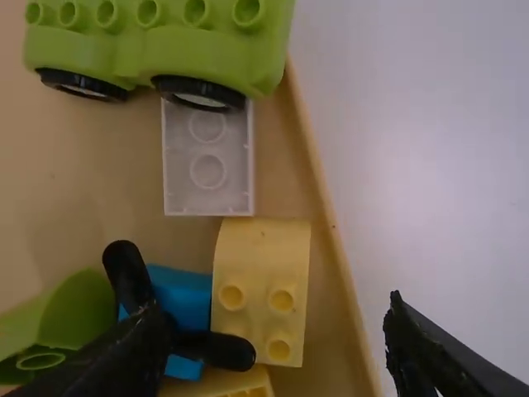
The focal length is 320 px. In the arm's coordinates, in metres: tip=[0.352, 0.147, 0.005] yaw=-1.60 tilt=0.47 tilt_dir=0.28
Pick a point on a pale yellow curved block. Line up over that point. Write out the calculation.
Pale yellow curved block: pixel (264, 268)
Going straight down, the gripper lands at: (277, 308)
Offset right in the image ≈ -0.004 m
Offset up in the image ≈ 0.012 m
Image right, in the arm's axes = (cos(yaw), sin(yaw)) = (cos(-1.60), sin(-1.60)) = (-0.029, -1.000)
Image up, in the arm's axes = (-sin(yaw), cos(yaw)) = (1.000, -0.029)
Move = offset right × image right + offset up × image up = -0.004 × (-0.029, -1.000) + 0.012 × (1.000, -0.029) = (0.012, 0.004) m
New position = tip + move = (0.352, 0.147) + (0.012, 0.004) = (0.364, 0.151) m
Length of the move = √(0.012² + 0.004²) = 0.013 m
Already lined up (within 0.02 m)? 0.013 < 0.02, so yes
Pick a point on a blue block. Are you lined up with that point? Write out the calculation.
Blue block: pixel (188, 298)
Going straight down, the gripper lands at: (277, 308)
Offset right in the image ≈ -0.027 m
Offset up in the image ≈ 0.003 m
Image right, in the arm's axes = (cos(yaw), sin(yaw)) = (cos(-1.60), sin(-1.60)) = (-0.029, -1.000)
Image up, in the arm's axes = (-sin(yaw), cos(yaw)) = (1.000, -0.029)
Move = offset right × image right + offset up × image up = -0.027 × (-0.029, -1.000) + 0.003 × (1.000, -0.029) = (0.004, 0.027) m
New position = tip + move = (0.352, 0.147) + (0.004, 0.027) = (0.356, 0.174) m
Length of the move = √(0.004² + 0.027²) = 0.027 m
Lined up (within 0.02 m)? 0.027 ≥ 0.02, so no
